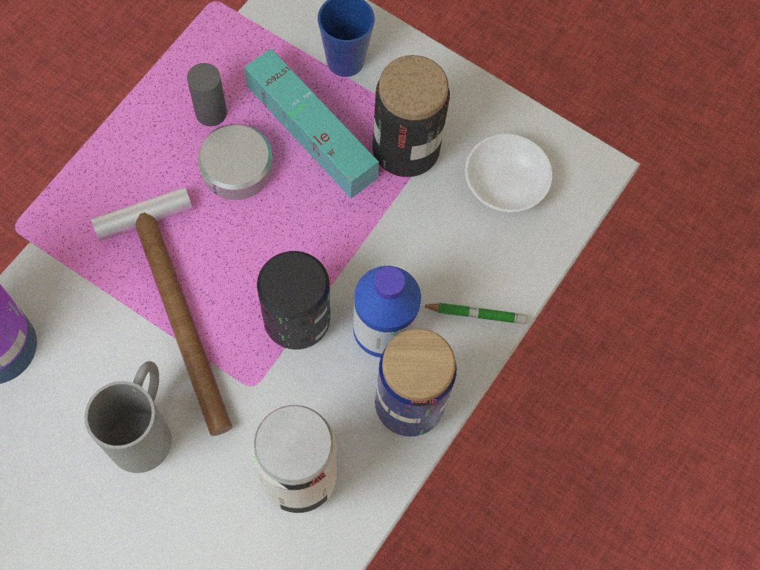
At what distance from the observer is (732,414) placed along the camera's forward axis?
6.638 ft

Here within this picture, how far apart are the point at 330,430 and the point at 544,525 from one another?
104.1 centimetres

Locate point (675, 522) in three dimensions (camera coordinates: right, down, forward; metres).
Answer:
(0.535, 0.429, 1.946)

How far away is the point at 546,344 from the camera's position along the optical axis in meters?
2.06

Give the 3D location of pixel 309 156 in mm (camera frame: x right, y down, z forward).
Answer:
(-84, -151, 1270)

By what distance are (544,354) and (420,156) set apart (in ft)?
3.03

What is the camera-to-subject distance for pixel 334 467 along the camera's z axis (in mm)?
1033

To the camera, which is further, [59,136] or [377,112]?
[59,136]

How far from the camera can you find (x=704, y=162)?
2.22 meters

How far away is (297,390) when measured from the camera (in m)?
1.17

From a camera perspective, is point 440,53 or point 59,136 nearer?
point 440,53

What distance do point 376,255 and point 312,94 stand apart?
20.3 centimetres

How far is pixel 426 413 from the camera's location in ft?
3.49

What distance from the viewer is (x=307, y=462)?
983mm

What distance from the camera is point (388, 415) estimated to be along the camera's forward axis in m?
1.10

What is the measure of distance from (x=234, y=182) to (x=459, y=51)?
1.19 meters

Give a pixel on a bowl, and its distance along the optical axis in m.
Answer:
[508, 173], 1.268 m

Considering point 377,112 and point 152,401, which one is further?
point 377,112

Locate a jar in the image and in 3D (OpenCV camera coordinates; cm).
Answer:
[410, 115], at (3.2, -17.9, 113.3)
